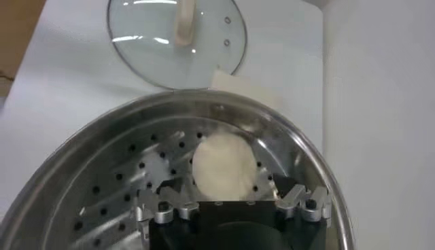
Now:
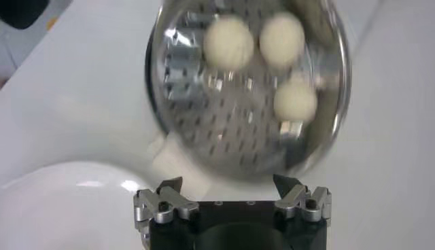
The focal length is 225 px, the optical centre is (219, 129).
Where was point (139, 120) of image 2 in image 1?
out of view
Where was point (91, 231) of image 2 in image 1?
out of view
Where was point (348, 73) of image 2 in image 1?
[334, 190]
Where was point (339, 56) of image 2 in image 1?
[311, 169]
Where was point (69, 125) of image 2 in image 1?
out of view
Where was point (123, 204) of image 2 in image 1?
out of view
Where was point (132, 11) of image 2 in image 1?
hidden
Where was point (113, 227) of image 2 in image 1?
out of view
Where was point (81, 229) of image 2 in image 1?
out of view
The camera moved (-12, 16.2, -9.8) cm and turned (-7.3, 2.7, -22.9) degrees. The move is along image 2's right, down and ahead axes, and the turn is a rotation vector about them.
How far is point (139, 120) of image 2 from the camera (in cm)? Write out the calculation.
Match in image 1: out of view, so can't triangulate
Depth ≈ 43.2 cm
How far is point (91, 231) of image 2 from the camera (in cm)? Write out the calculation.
Match in image 1: out of view, so can't triangulate
Depth ≈ 40.4 cm
